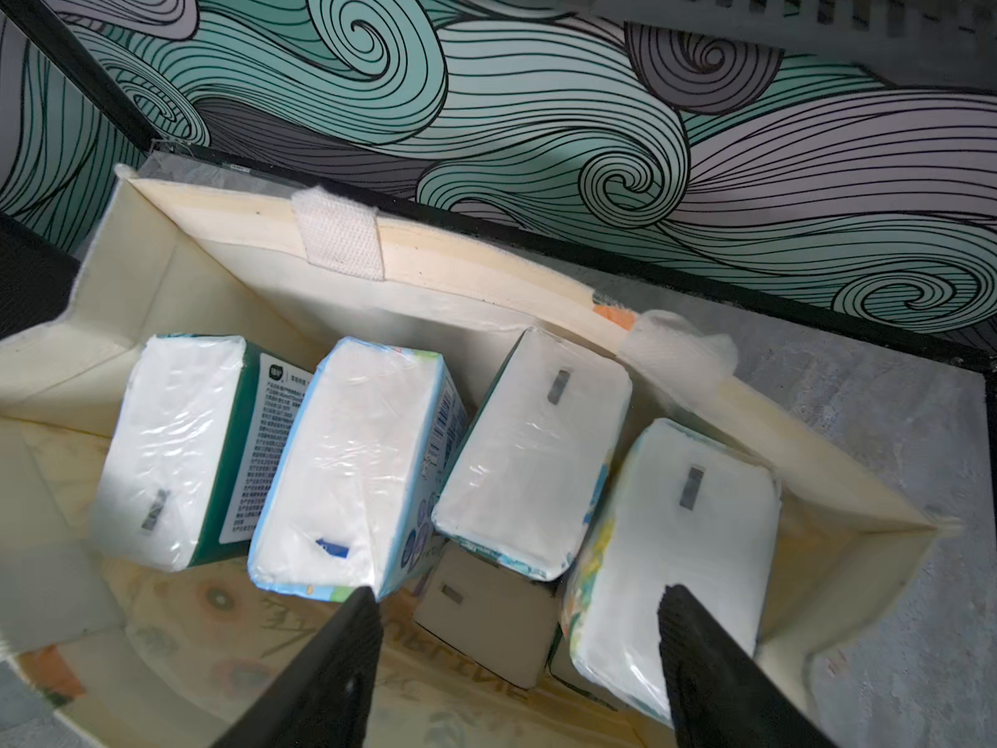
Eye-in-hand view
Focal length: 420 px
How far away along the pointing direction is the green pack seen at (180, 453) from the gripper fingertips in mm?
The green pack seen at (180, 453) lies ahead of the gripper tips, along the gripper axis, by 80 mm.

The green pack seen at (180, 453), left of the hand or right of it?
From the hand's current position, the green pack seen at (180, 453) is to the left.

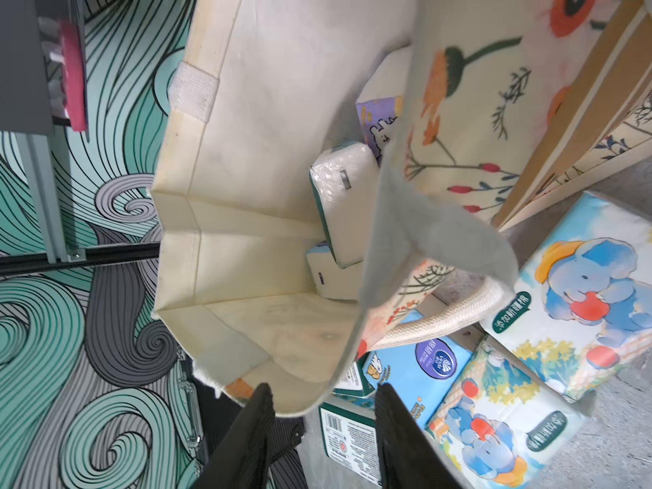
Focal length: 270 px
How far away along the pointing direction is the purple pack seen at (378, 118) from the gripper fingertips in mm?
The purple pack seen at (378, 118) lies ahead of the gripper tips, along the gripper axis, by 175 mm.

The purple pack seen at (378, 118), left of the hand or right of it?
From the hand's current position, the purple pack seen at (378, 118) is to the right.

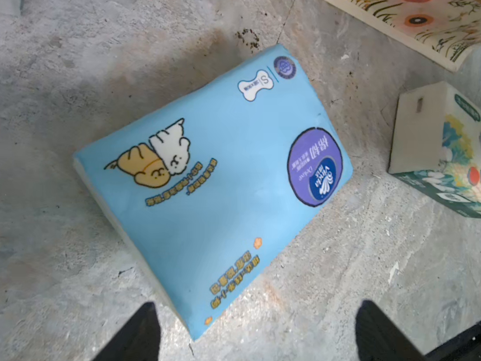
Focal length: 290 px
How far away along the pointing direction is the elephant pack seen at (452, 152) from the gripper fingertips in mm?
The elephant pack seen at (452, 152) lies ahead of the gripper tips, along the gripper axis, by 171 mm.

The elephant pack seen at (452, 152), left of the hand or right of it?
From the hand's current position, the elephant pack seen at (452, 152) is to the right.

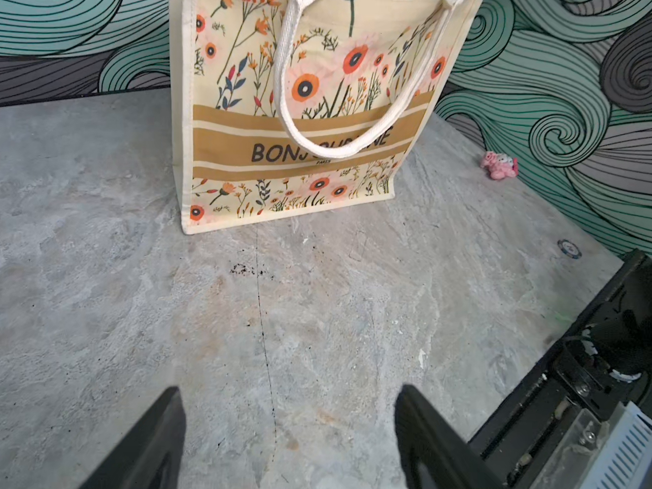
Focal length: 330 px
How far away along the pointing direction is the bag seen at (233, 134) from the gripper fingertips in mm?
The bag seen at (233, 134) lies ahead of the gripper tips, along the gripper axis, by 296 mm.

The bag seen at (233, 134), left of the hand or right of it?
From the hand's current position, the bag seen at (233, 134) is to the left.

